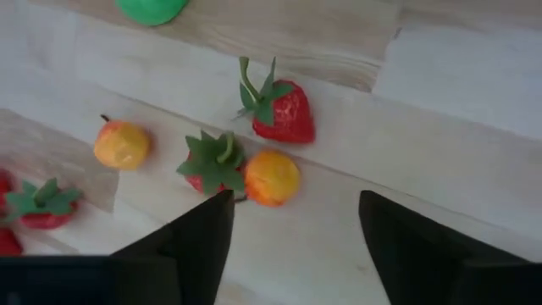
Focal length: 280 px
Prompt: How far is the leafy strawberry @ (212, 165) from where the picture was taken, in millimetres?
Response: 144 millimetres

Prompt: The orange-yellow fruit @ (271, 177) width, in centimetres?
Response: 3.0 centimetres

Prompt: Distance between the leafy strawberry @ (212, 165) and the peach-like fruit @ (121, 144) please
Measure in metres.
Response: 0.063 metres

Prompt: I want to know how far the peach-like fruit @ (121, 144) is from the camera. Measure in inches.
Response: 6.5 inches

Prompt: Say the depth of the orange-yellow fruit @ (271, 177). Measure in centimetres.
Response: 13.8 centimetres

